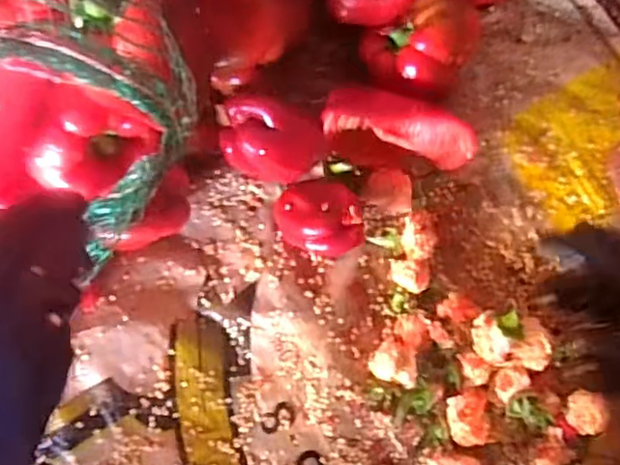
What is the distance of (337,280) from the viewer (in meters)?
0.564

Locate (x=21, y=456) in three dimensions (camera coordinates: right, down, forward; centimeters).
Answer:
(-12.8, 9.9, 28.7)

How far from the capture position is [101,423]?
55.4 cm

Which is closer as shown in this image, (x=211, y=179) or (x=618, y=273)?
(x=618, y=273)

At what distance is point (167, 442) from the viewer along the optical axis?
0.559 metres

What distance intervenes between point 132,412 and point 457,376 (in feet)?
0.923

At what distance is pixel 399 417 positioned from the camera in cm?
55.1

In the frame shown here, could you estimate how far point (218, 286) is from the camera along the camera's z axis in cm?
56.9

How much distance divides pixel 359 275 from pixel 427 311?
0.068 m

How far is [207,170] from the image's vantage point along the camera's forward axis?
590mm

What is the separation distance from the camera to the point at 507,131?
1.928 ft

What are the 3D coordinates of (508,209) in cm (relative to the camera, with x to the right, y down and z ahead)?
(18.1, -2.1, 58.0)

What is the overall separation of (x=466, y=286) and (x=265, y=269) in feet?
0.602

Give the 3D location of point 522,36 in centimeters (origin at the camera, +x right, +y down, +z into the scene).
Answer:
(20.1, -18.6, 59.6)

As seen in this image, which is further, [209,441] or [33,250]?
[209,441]

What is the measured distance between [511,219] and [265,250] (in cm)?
22.6

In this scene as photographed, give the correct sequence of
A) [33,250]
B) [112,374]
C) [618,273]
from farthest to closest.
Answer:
[112,374], [618,273], [33,250]

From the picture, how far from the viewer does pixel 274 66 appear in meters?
0.588

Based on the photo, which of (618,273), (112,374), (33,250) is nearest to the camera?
(33,250)

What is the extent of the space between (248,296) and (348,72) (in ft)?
0.744

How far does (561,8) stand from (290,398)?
0.439 metres

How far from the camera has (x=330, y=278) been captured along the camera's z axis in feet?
1.852
